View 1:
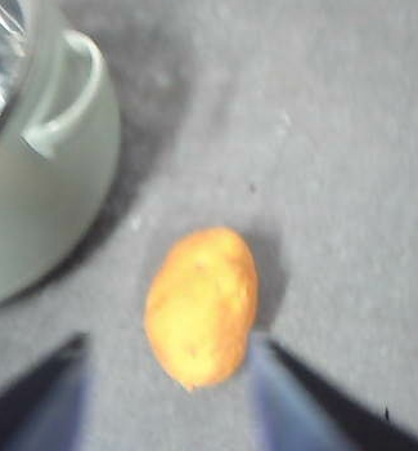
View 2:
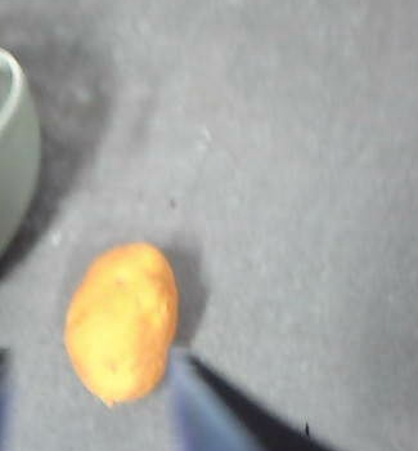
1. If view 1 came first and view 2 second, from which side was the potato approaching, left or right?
Right.
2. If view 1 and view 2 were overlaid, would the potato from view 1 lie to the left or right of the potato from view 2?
Right.
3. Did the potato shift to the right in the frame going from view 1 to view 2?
No.
